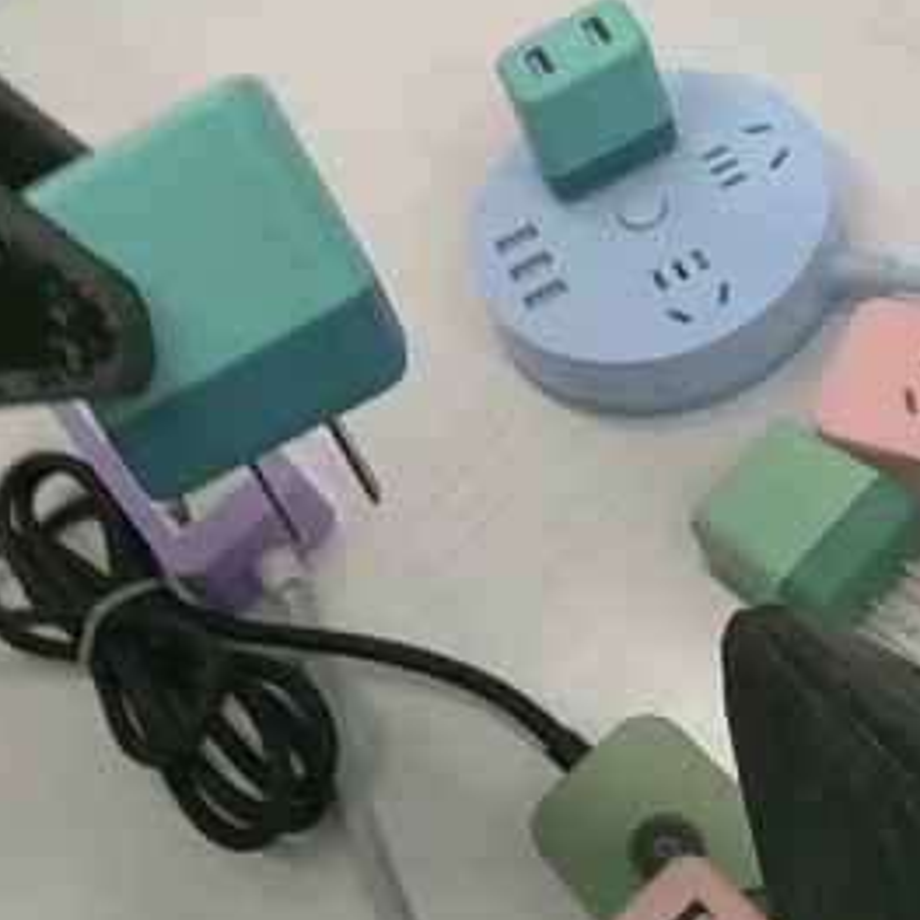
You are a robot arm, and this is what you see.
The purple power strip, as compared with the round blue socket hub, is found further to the left in the image.
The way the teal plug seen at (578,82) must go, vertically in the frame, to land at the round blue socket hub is down.
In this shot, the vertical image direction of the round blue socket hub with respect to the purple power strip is up.
